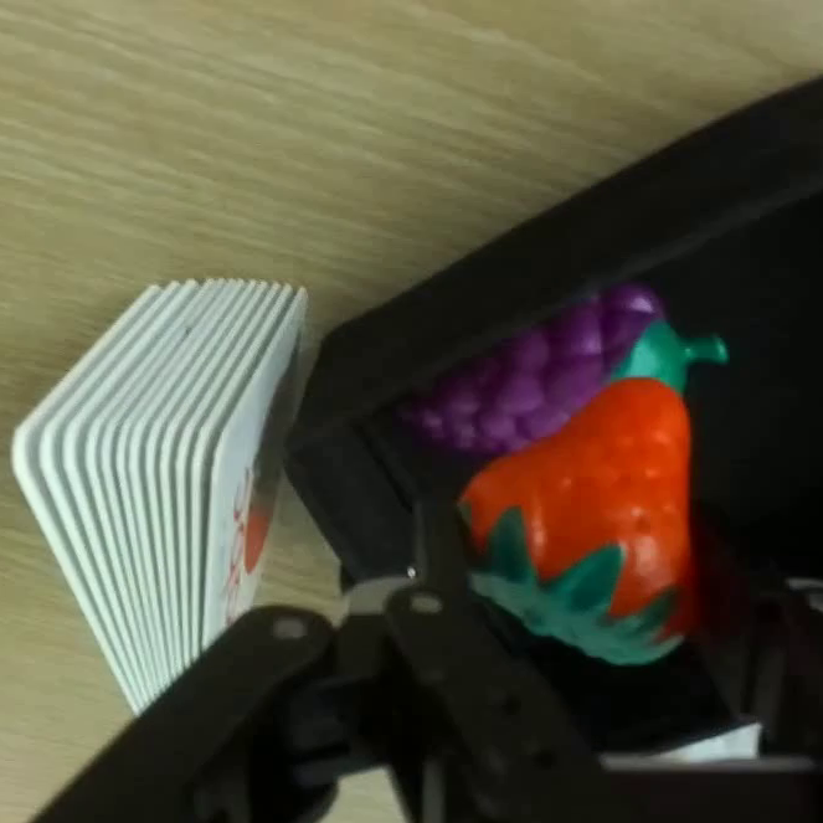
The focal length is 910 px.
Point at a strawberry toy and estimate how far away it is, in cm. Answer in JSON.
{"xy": [597, 495], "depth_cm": 14.5}
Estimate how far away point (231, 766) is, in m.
0.095
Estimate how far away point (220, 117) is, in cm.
24.7
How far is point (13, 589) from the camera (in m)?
0.344
